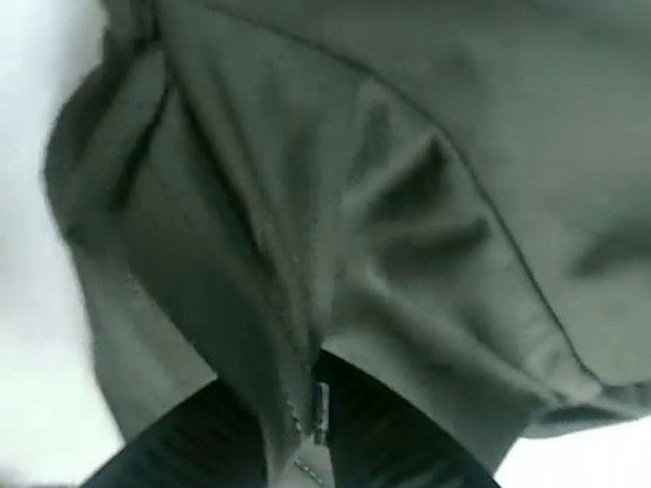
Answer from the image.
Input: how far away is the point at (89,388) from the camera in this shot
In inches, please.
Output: 6.3in.
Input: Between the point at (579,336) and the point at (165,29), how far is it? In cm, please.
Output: 11.3cm.
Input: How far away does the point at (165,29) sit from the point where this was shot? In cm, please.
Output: 12.6cm.
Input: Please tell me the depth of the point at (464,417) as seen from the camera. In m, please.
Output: 0.149m.
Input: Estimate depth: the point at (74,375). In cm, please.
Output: 15.9cm.
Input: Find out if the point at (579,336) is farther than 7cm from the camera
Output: Yep.
